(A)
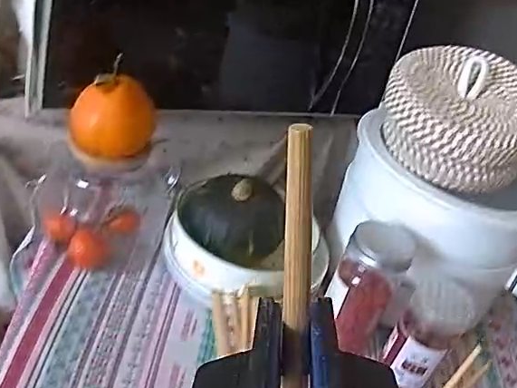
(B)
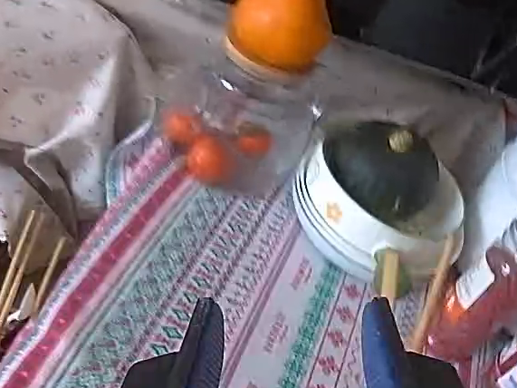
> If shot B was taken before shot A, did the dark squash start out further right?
Yes.
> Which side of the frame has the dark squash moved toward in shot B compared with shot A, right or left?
Right.
